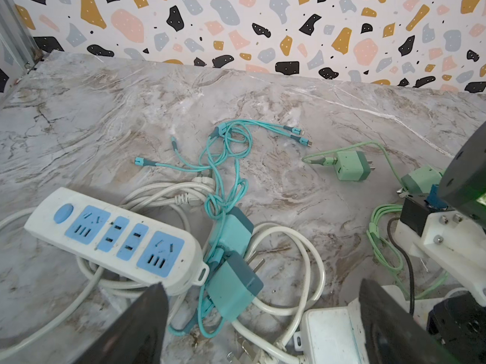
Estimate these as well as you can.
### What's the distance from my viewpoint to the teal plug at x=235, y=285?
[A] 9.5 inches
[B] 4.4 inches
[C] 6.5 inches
A

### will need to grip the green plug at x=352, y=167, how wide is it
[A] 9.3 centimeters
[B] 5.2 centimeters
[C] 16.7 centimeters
B

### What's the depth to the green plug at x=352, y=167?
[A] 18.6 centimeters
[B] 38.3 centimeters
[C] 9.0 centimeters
B

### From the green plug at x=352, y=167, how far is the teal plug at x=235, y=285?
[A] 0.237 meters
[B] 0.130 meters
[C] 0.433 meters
A

